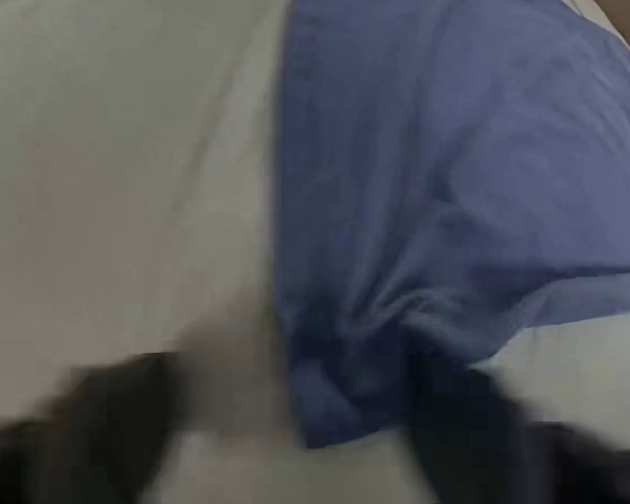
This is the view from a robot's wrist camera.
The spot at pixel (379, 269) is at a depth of 4.7 in.
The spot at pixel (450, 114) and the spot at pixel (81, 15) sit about 9.0 in from each other.
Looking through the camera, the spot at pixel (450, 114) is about 5.4 in away.
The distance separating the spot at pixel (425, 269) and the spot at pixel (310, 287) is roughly 1.8 in.
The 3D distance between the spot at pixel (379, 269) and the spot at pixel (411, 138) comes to 2.3 in.
